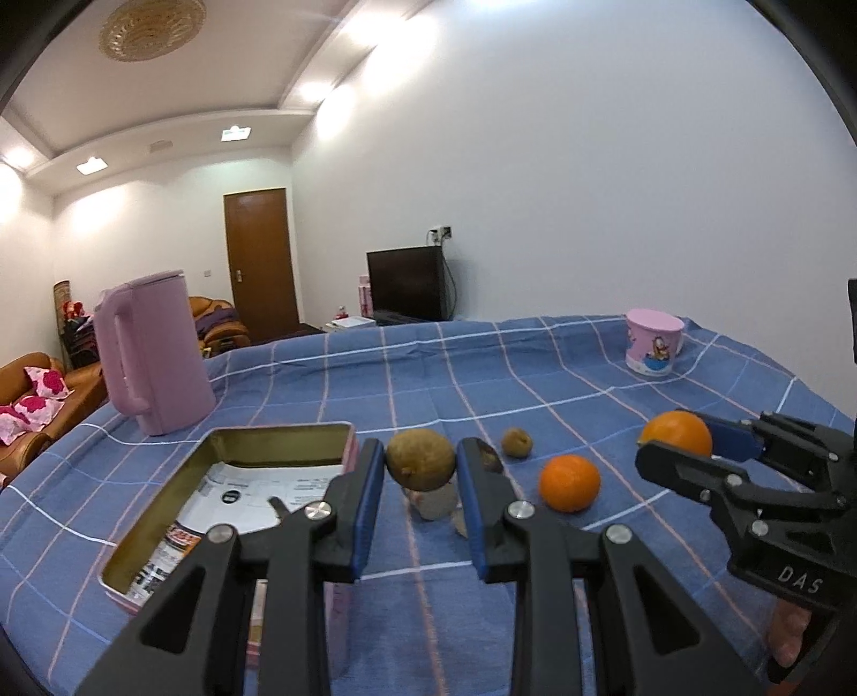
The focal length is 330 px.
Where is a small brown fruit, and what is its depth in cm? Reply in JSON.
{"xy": [517, 441], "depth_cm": 27.5}
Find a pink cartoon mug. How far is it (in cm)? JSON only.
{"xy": [654, 342], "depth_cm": 39.5}
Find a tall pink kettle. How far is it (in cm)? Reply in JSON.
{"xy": [152, 350], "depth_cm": 32.2}
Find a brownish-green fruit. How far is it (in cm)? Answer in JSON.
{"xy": [420, 464], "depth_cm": 11.5}
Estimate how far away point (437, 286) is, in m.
1.727
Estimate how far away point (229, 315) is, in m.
3.121
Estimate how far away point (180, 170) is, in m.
2.797
